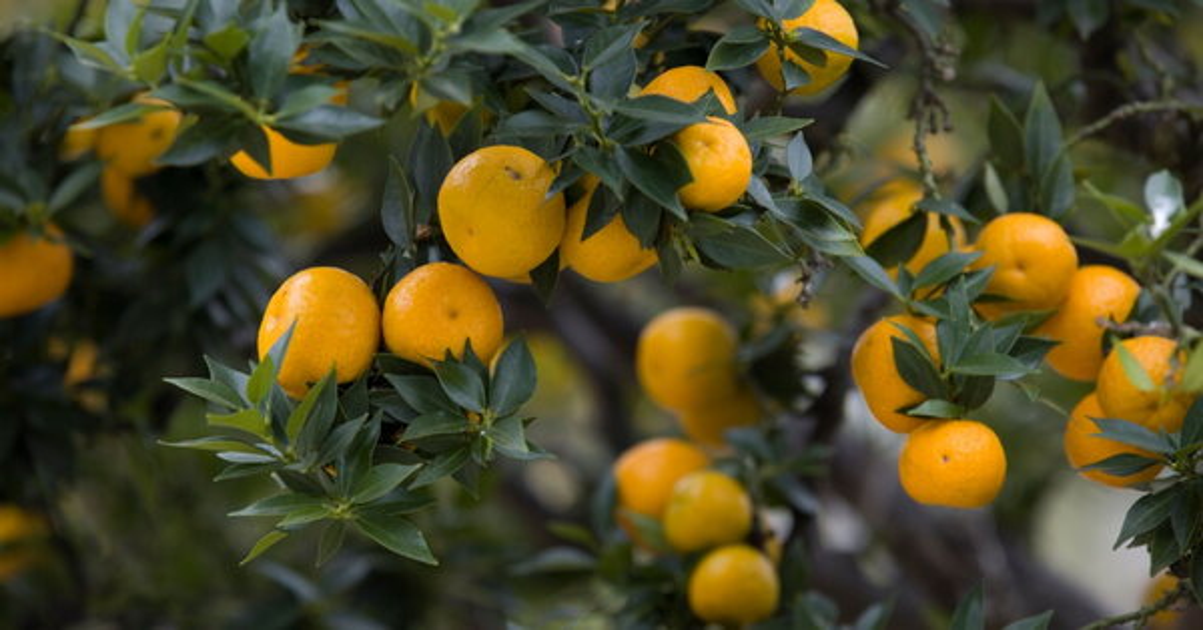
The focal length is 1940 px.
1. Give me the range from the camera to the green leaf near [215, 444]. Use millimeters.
772
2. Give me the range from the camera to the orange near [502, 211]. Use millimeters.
782
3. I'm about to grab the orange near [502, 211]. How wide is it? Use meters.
0.054
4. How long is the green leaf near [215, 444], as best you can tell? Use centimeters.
4.2
